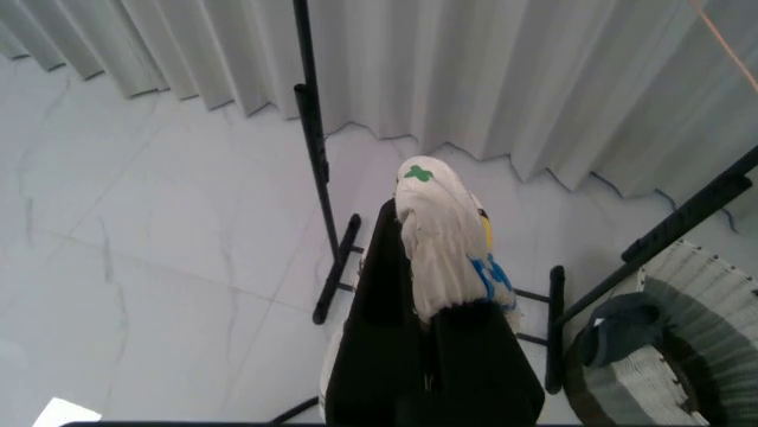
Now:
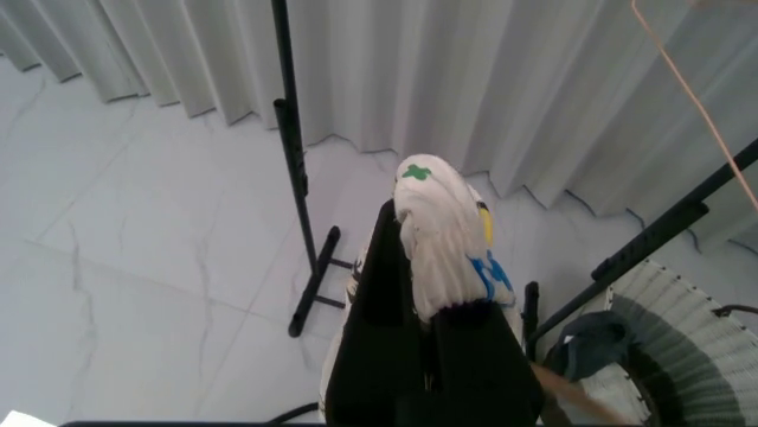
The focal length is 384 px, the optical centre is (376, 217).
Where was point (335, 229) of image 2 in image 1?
[356, 217]
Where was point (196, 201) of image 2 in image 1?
[218, 192]
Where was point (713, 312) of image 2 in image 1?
[753, 293]
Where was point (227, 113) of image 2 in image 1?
[245, 104]
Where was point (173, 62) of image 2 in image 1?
[191, 55]
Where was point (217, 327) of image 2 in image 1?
[243, 316]
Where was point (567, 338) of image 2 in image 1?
[598, 321]
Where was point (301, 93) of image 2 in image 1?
[320, 79]
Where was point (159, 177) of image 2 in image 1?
[181, 170]
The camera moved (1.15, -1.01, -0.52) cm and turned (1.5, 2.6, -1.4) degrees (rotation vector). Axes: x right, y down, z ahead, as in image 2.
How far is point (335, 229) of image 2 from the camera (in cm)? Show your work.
Match in image 1: (356, 217)
Lens distortion: small
Corrected for the turn = (356, 217) rotated by (-1.5, -2.6, 1.4) degrees = (338, 226)
Shift in x = 338 − 335 = 3 px, too small to triangulate
Depth ≈ 137.4 cm
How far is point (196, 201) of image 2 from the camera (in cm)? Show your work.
Match in image 1: (218, 192)
Lens distortion: small
Corrected for the turn = (218, 192) rotated by (-1.5, -2.6, 1.4) degrees = (198, 198)
Shift in y = 198 − 201 = -3 px, too small to triangulate
Depth ≈ 143.3 cm
